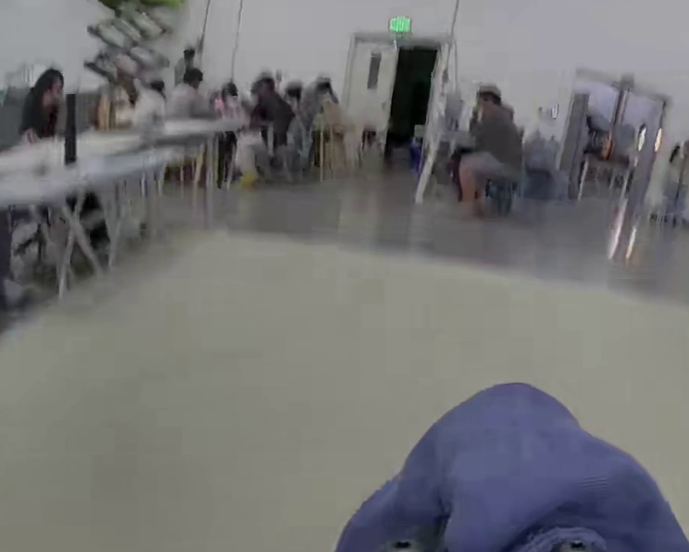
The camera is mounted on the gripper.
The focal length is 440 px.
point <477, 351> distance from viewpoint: 78 centimeters.
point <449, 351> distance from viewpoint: 78 centimeters.
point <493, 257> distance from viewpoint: 309 centimeters.
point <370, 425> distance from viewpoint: 59 centimeters.
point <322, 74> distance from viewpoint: 662 centimeters.
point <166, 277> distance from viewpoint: 105 centimeters.
